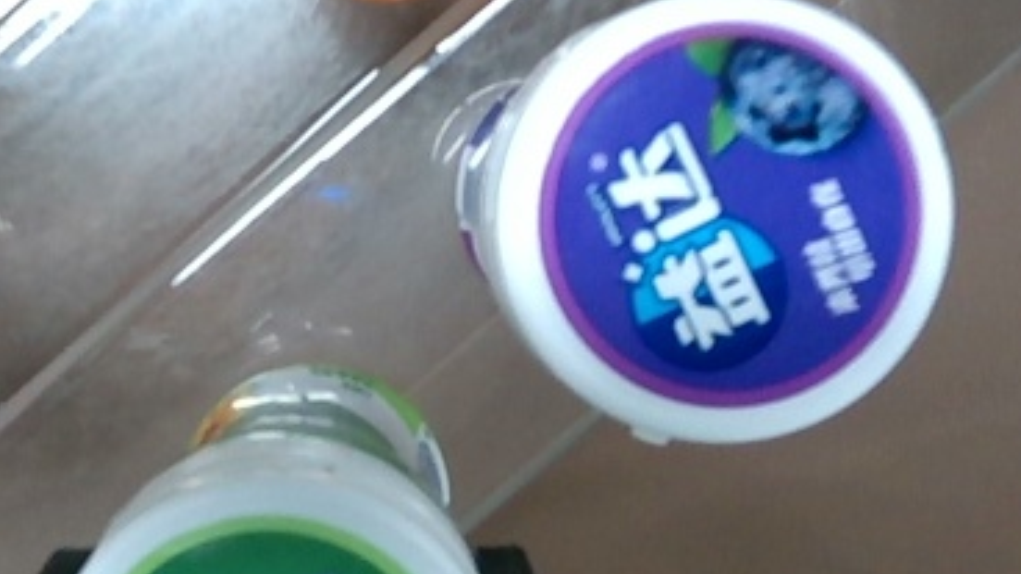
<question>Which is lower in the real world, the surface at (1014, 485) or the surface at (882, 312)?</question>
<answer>surface at (1014, 485)</answer>
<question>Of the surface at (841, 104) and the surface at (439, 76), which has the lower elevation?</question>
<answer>surface at (439, 76)</answer>
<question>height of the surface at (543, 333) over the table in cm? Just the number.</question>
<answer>22.9</answer>
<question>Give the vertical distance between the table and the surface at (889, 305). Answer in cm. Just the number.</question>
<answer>23.2</answer>
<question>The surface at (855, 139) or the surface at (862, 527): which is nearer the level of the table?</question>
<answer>surface at (862, 527)</answer>
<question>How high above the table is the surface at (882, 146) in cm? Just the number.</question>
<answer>23.2</answer>
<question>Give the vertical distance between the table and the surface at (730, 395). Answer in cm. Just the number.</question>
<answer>23.2</answer>
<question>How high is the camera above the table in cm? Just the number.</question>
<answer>35.6</answer>
